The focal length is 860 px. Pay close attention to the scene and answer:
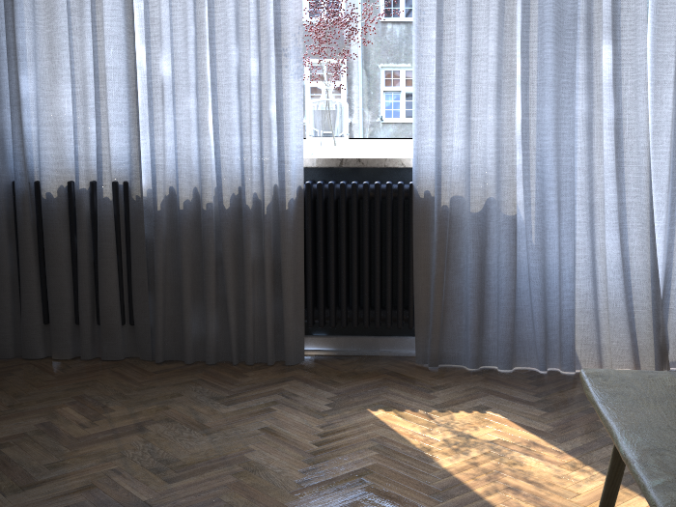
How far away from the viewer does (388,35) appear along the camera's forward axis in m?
3.68

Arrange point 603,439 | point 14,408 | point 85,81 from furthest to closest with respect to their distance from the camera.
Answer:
point 85,81 > point 14,408 > point 603,439

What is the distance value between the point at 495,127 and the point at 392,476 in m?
1.52

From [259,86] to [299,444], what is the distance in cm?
143

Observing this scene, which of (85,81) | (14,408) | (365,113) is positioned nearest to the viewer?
(14,408)

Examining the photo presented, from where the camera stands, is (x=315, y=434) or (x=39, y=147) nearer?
(x=315, y=434)

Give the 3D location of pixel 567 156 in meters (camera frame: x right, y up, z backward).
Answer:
(0.87, 0.37, -3.22)

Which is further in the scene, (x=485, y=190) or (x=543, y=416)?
(x=485, y=190)

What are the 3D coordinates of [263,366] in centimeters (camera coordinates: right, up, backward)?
(-30, -46, -349)

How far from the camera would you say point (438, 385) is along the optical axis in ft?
10.5

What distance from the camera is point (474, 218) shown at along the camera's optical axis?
3312 mm

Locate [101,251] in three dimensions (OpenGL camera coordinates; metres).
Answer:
(-0.95, 0.01, -3.51)

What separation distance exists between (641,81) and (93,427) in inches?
91.3

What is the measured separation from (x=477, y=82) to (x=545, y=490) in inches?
63.9

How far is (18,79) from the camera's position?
3.48 meters

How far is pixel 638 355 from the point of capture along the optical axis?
10.8 ft

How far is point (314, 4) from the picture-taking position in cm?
369

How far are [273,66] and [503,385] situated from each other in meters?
1.52

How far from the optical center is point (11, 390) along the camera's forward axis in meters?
3.21

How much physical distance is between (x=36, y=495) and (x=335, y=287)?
1551 mm

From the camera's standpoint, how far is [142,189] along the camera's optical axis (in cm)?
346

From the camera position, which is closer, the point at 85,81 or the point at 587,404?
the point at 587,404

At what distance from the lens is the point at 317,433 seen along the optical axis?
2.71m
